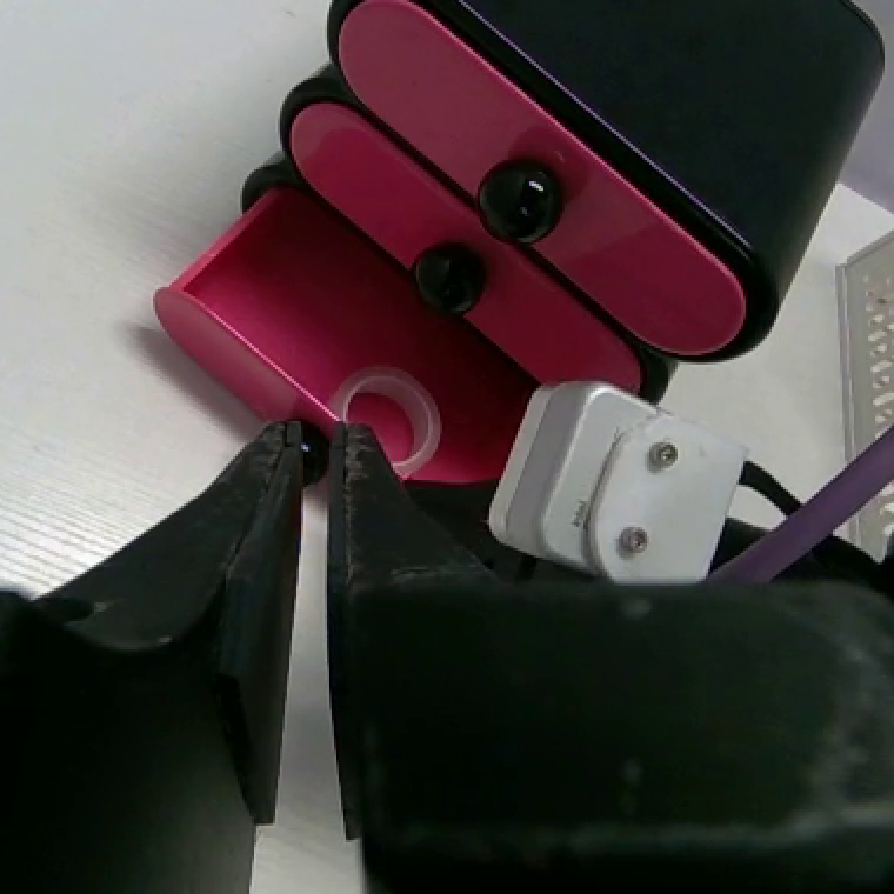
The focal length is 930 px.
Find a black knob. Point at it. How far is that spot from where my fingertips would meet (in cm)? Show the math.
Where the fingertips would meet: at (316, 442), depth ≈ 14.9 cm
Black knob: at (521, 189), depth ≈ 31.6 cm
Forward = object depth - fingertip depth = 31.6 - 14.9 = 16.7 cm
Right of the fingertips ≈ 6.4 cm
Down from the fingertips ≈ -6.8 cm
Distance = √(forward² + right² + down²) = √(16.7² + 6.4² + (-6.8)²) = 19.1 cm
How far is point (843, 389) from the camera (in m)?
0.579
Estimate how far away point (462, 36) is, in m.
0.314
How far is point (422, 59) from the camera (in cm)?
32.4
